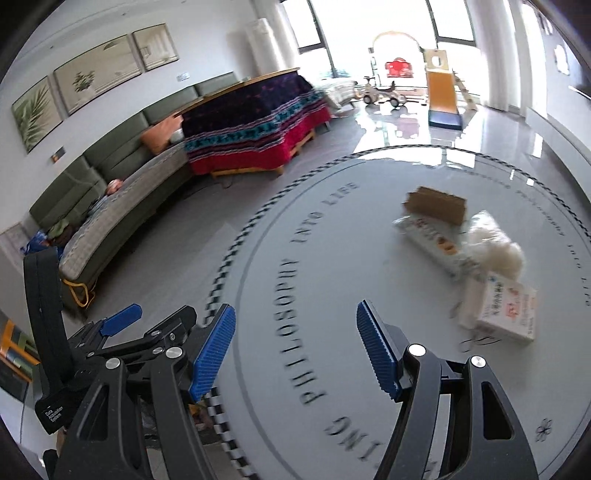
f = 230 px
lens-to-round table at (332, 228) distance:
356 mm
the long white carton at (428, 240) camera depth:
265 mm
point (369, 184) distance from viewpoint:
415 mm
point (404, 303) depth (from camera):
238 mm
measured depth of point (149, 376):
62 mm
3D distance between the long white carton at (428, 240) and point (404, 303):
94 mm
